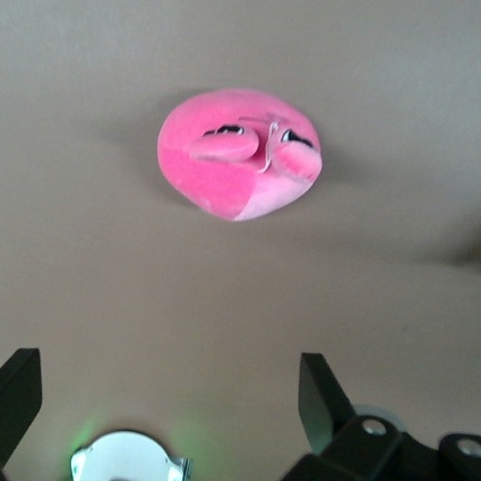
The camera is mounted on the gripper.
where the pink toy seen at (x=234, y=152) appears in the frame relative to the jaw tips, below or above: above
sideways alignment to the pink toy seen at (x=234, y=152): right: 42 millimeters
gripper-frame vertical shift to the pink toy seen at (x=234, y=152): up: 97 millimeters
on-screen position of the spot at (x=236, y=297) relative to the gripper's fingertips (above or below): above
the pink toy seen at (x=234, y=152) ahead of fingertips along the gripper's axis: 229 millimeters
